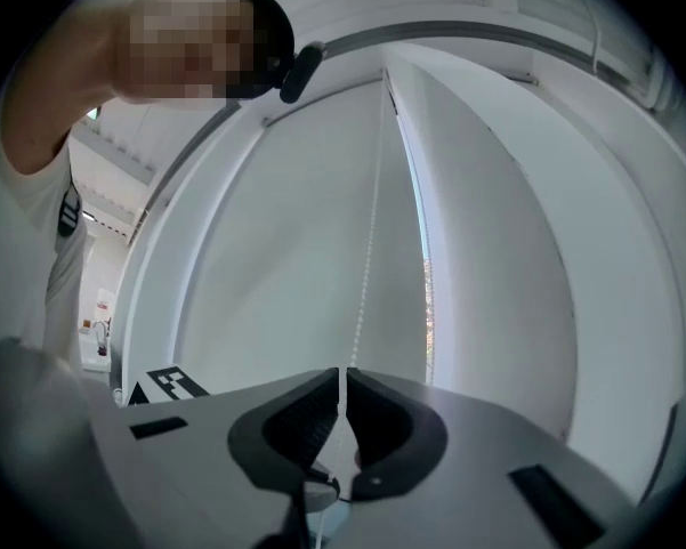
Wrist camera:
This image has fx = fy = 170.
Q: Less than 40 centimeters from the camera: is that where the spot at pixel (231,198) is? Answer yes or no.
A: No.
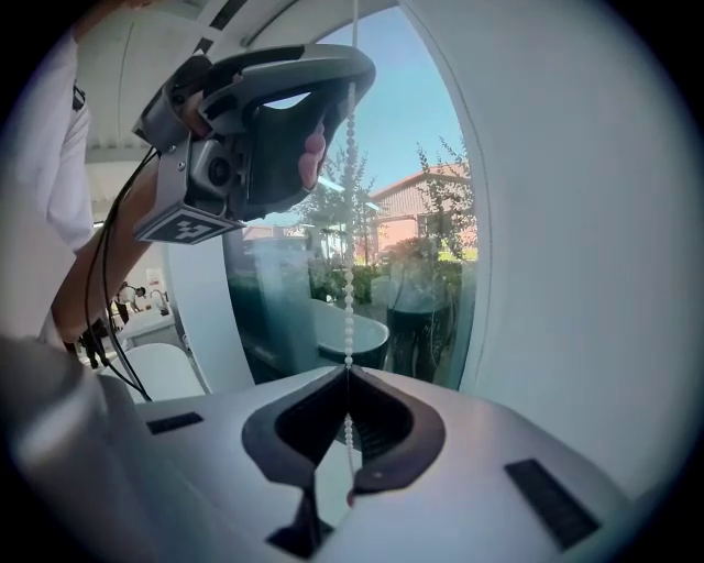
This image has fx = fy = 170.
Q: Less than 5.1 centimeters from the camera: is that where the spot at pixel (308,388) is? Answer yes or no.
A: No.
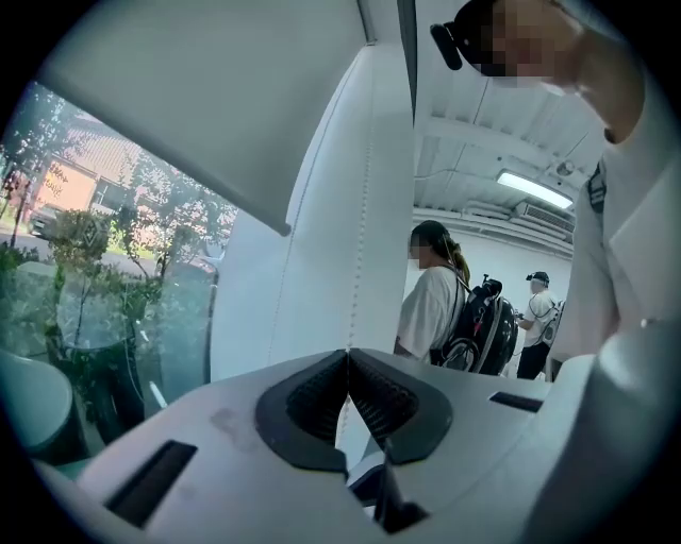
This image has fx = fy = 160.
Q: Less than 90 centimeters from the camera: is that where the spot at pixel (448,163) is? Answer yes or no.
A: No.
